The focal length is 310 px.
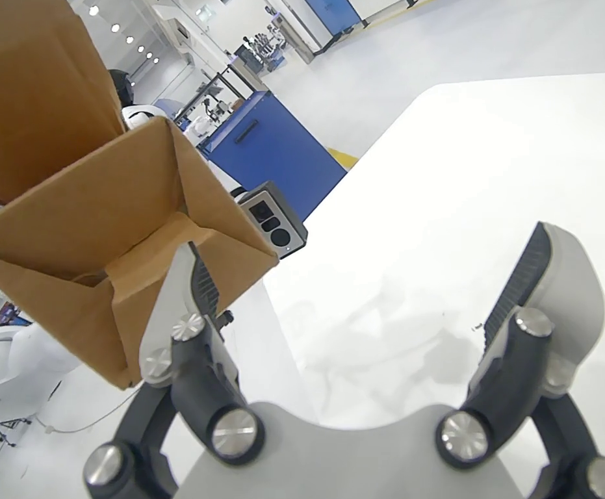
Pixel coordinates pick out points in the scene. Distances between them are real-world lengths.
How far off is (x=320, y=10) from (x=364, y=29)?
3.475 ft

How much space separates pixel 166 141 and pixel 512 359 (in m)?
0.14

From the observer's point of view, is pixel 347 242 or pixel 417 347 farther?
pixel 347 242

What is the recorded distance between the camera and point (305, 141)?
59.91 inches

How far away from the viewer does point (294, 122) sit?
1.47 metres

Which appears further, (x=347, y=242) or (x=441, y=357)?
(x=347, y=242)

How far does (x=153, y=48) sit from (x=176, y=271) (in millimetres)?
7183

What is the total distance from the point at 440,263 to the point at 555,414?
337 millimetres

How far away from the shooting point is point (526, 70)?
1461mm

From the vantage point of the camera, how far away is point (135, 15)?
5.36 meters

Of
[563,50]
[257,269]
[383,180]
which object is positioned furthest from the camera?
[563,50]

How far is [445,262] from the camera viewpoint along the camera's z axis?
37.6 cm

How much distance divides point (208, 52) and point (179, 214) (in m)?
6.68

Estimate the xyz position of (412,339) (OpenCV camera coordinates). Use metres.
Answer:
(0.129, 0.105, 0.349)

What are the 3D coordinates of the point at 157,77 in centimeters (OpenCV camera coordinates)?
(-264.5, -313.1, 580.7)

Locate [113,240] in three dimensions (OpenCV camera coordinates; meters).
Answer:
(-0.077, -0.003, 0.136)

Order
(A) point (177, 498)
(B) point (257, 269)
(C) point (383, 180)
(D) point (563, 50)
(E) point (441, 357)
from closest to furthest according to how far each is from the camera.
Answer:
(A) point (177, 498), (B) point (257, 269), (E) point (441, 357), (C) point (383, 180), (D) point (563, 50)

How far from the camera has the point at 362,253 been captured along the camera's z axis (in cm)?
50.3

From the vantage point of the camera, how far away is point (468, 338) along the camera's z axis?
0.997 feet

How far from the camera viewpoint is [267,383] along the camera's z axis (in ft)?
5.29

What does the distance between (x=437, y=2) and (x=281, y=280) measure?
4.14 meters

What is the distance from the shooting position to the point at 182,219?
0.492 feet

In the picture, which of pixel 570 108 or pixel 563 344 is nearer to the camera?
pixel 563 344
